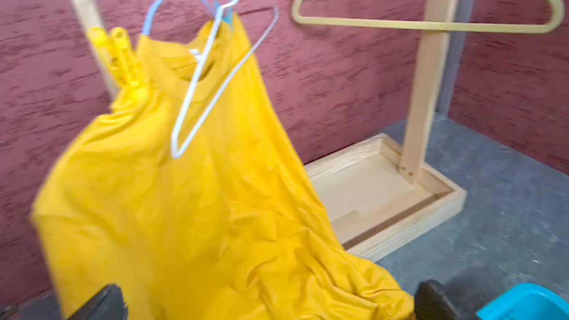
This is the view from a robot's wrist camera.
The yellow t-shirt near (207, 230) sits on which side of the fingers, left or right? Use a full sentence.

Relative to the gripper, the yellow t-shirt near (207, 230) is on the left.

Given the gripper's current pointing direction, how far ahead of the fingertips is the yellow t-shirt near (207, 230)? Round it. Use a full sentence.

For the fingertips to be even with the yellow t-shirt near (207, 230), the arm must advance 23cm.

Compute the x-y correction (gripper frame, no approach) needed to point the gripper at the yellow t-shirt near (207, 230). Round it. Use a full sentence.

To center the yellow t-shirt near (207, 230) on the tool axis, the gripper moves 8cm to the left and 20cm down.

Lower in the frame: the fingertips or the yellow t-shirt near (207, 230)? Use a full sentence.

The fingertips are lower in the frame.

